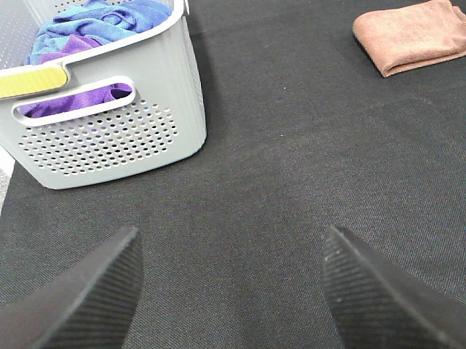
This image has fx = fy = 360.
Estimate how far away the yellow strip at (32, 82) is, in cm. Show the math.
Real size: about 2.1 cm
Edge pixels: (30, 70), (34, 92)
Apparent size = sqrt((34 - 30)^2 + (92 - 70)^2) = 22 px
Depth = focal length * real size / apparent size = 360 * 2.1 / 22 = 34.4 cm
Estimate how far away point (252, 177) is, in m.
0.444
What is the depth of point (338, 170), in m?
0.434
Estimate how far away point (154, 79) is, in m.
0.368
